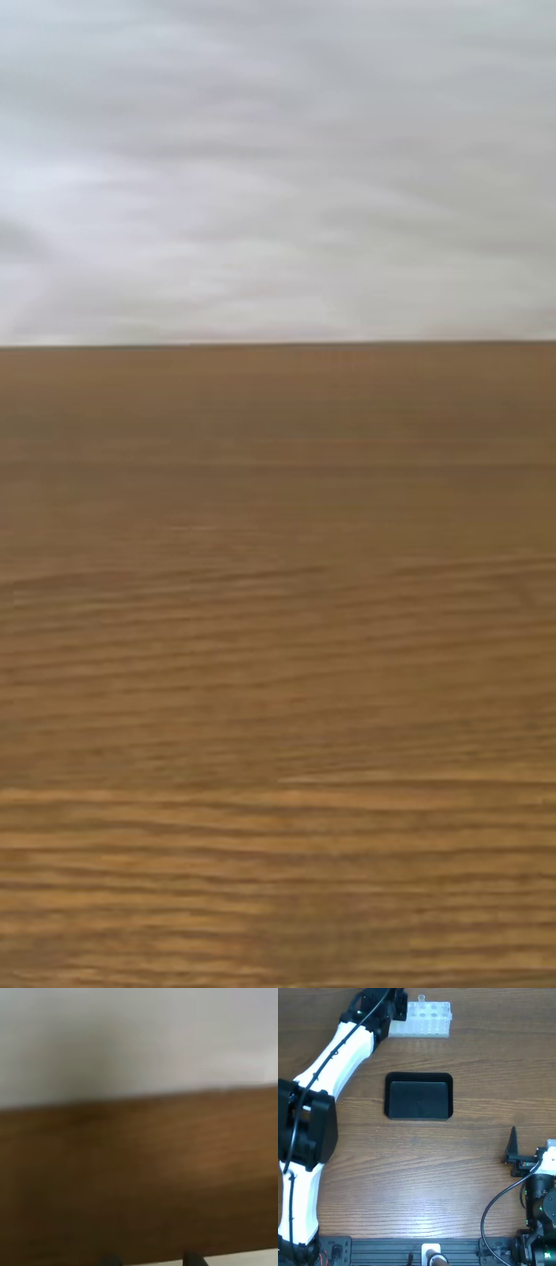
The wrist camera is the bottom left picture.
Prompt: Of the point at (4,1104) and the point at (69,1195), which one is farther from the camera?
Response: the point at (4,1104)

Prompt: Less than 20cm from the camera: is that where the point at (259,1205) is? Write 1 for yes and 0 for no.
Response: 0

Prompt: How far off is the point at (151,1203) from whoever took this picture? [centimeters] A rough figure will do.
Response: 25cm

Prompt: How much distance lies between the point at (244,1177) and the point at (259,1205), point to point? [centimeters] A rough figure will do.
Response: 2cm

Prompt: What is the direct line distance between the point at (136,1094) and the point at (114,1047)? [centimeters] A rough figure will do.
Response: 6cm

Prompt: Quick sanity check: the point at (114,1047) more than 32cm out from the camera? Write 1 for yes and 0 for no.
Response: 0

